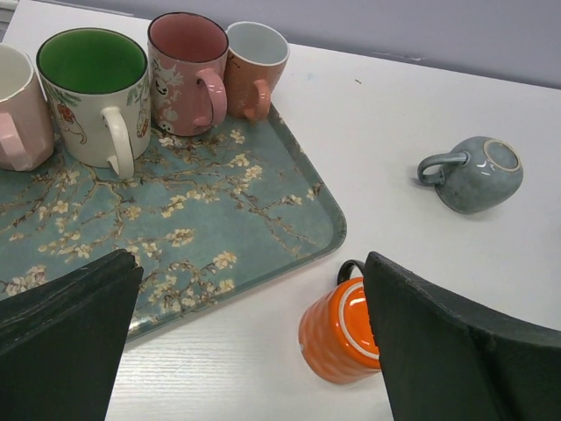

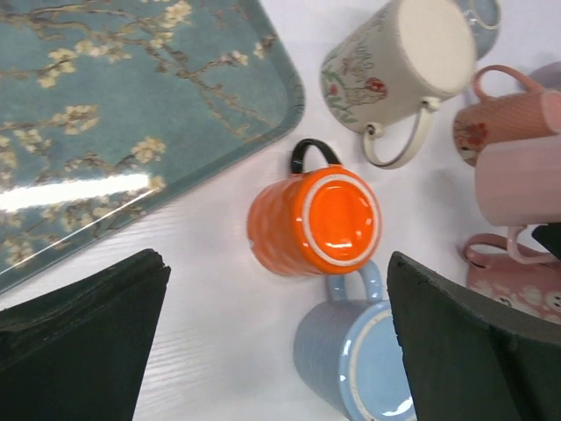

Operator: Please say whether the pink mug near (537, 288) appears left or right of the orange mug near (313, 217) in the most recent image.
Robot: Right.
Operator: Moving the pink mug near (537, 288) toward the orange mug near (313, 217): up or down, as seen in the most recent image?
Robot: Up.
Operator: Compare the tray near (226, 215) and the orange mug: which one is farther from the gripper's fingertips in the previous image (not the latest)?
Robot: The tray.
